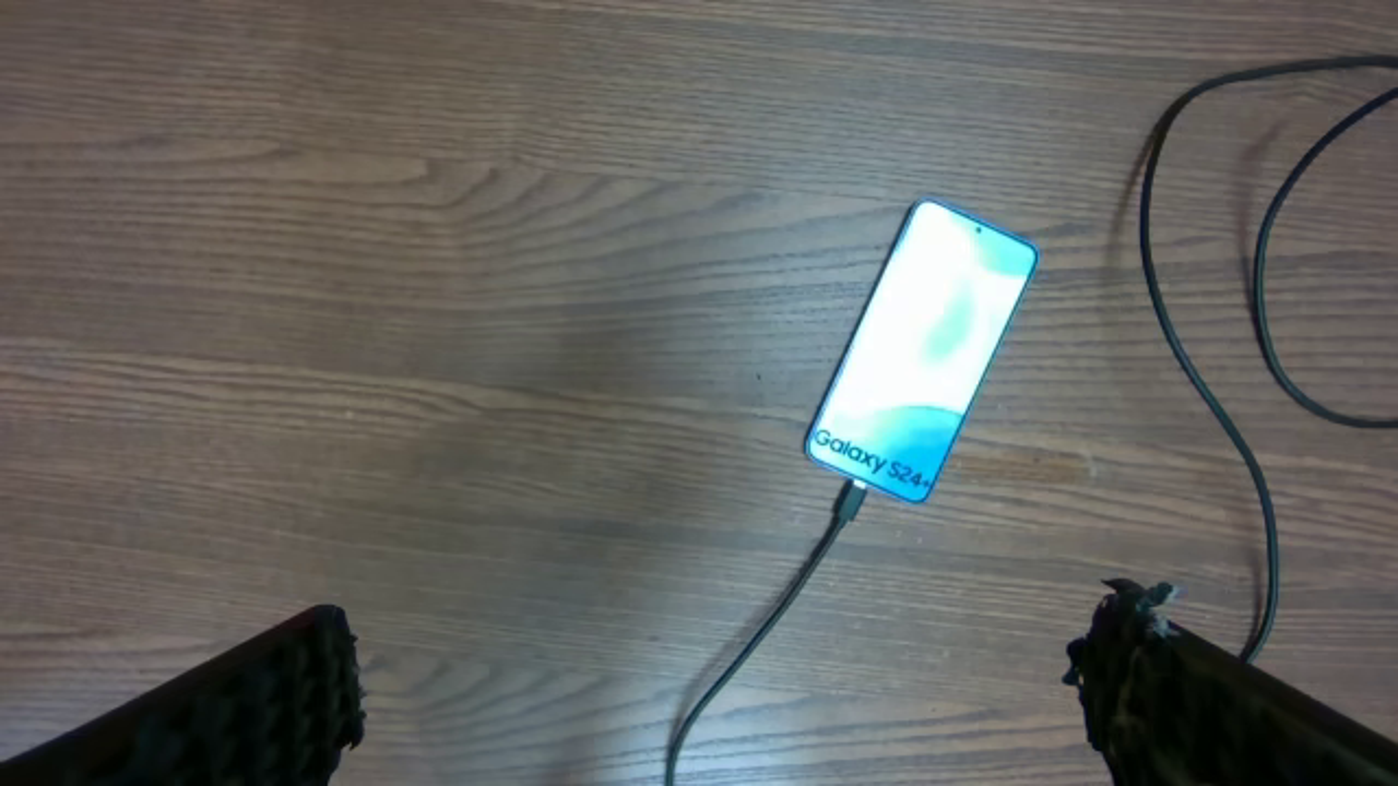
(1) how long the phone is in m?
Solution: 0.157 m
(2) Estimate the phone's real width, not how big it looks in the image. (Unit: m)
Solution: 0.074 m
